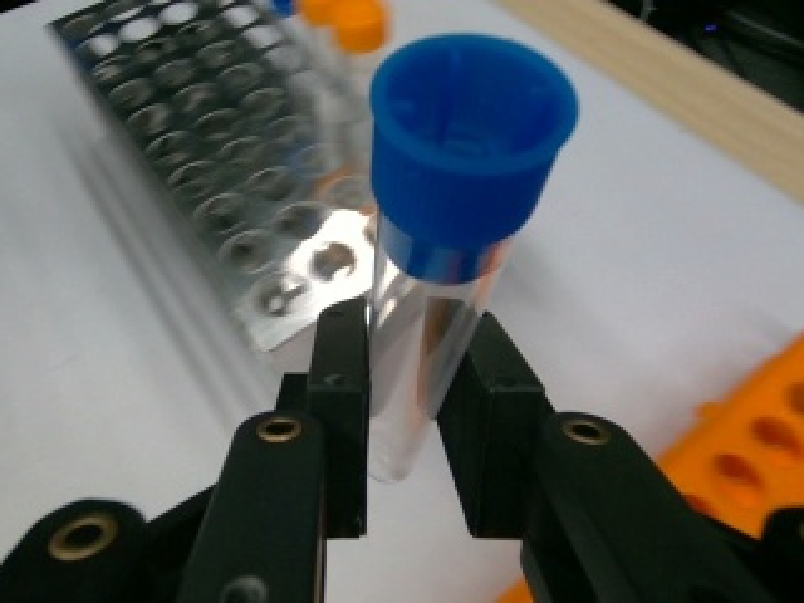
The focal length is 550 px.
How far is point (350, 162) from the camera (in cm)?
22.8
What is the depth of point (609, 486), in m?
0.059
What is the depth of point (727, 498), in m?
0.179
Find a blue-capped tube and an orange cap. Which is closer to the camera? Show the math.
Blue-capped tube: at (471, 96), depth ~ 5.3 cm
Orange cap: at (360, 38), depth ~ 19.0 cm
Depths: 5.3 < 19.0
Closer to the camera: blue-capped tube
